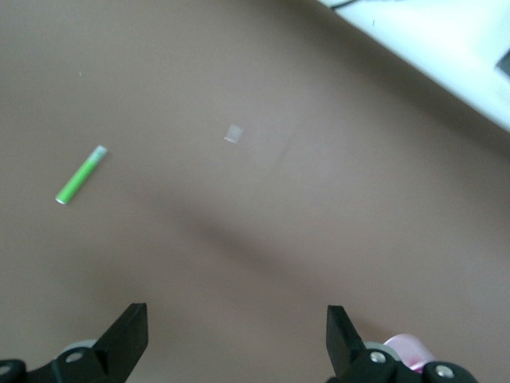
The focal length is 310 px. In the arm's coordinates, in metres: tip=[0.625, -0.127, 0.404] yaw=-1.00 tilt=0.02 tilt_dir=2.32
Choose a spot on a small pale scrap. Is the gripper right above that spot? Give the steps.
Small pale scrap: at (234, 133)
Spot straight below the gripper: (257, 207)
Error right in the image ≈ -0.039 m
Error up in the image ≈ 0.137 m
Image right, in the arm's axes = (cos(yaw), sin(yaw)) = (cos(-1.00), sin(-1.00)) = (0.540, -0.841)
Image up, in the arm's axes = (-sin(yaw), cos(yaw)) = (0.841, 0.540)
Move = error right × image right + error up × image up = -0.039 × (0.540, -0.841) + 0.137 × (0.841, 0.540) = (0.094, 0.107) m
Target = tip + move = (0.625, -0.127) + (0.094, 0.107) = (0.719, -0.020) m
Length of the move = √(0.094² + 0.107²) = 0.142 m
Lined up (within 0.02 m)? 0.142 ≥ 0.02, so no
